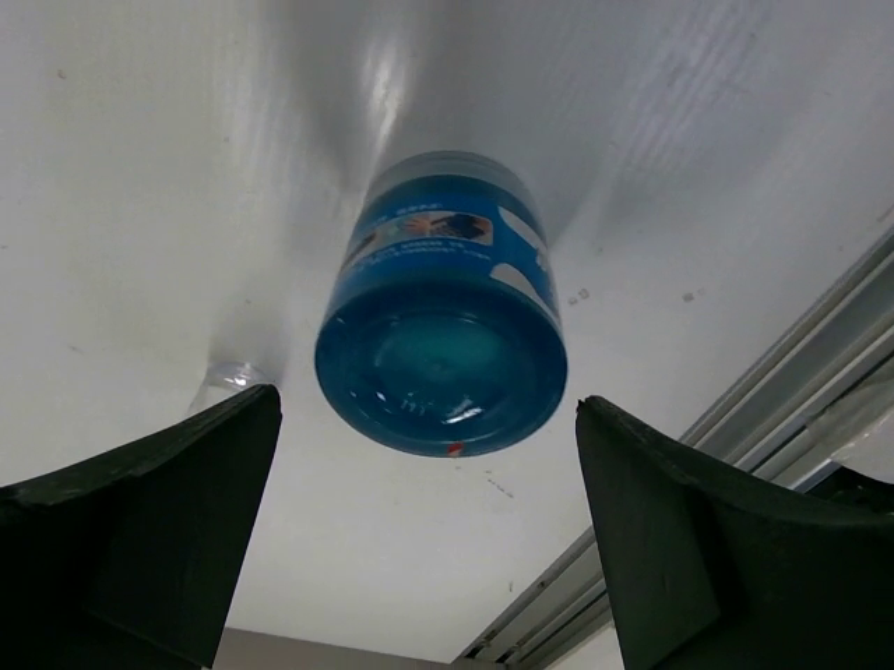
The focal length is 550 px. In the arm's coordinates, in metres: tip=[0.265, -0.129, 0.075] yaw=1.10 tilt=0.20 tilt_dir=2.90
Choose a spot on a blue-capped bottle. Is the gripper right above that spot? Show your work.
Blue-capped bottle: at (442, 362)
Where the gripper would land: (424, 401)
Offset right in the picture ≈ 0.006 m
Offset up in the picture ≈ 0.020 m
Picture right, in the arm's axes = (cos(yaw), sin(yaw)) = (cos(1.10), sin(1.10)) = (0.454, 0.891)
Picture up, in the arm's axes = (-sin(yaw), cos(yaw)) = (-0.891, 0.454)
Move = offset right * picture right + offset up * picture up = 0.006 * (0.454, 0.891) + 0.020 * (-0.891, 0.454) = (-0.015, 0.014) m
Goal = tip + move = (0.265, -0.129) + (-0.015, 0.014) = (0.250, -0.115) m
Length of the move = sqrt((-0.015)^2 + 0.014^2) = 0.021 m
Lined up (within 0.02 m)? 0.021 >= 0.02, so no
